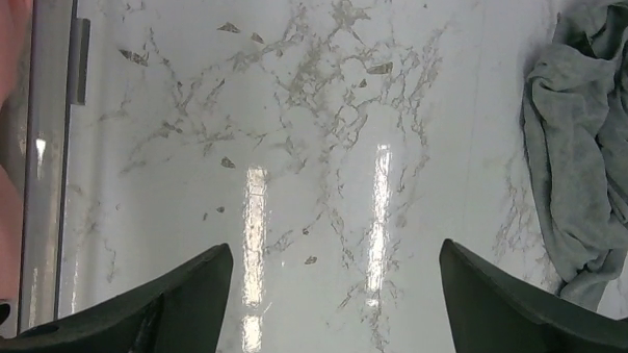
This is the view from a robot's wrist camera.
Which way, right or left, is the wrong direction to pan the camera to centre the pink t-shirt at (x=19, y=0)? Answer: Right
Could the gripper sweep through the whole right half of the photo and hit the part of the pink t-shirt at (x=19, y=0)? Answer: No
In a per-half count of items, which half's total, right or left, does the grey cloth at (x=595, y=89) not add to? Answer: Left
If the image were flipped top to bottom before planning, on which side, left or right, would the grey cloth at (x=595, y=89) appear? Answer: Right
